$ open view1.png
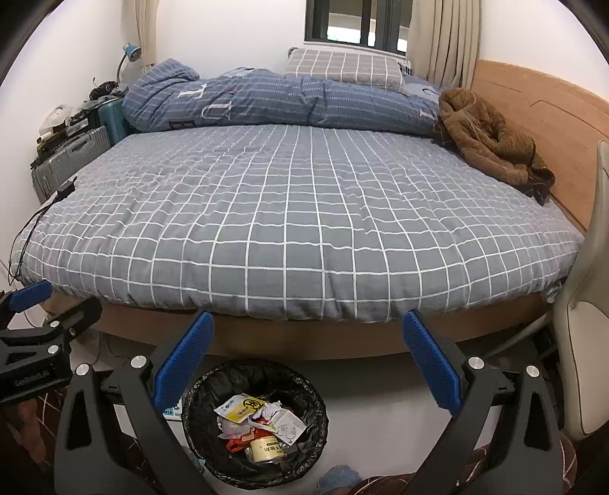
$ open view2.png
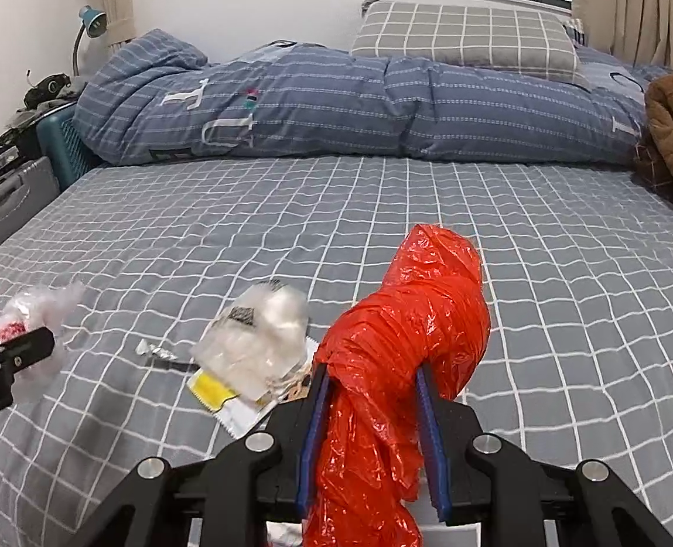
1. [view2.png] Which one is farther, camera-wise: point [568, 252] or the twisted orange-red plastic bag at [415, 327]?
point [568, 252]
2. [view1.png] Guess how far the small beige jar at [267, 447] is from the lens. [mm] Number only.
379
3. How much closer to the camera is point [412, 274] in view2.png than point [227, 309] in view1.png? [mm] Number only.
145
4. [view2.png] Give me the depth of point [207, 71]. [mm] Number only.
815
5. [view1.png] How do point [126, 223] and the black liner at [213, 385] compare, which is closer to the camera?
point [126, 223]
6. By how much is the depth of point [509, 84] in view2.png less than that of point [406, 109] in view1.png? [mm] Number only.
220
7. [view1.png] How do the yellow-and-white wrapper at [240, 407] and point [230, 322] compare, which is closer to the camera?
point [230, 322]
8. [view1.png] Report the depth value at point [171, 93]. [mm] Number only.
833
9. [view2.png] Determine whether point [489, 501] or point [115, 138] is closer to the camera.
point [489, 501]
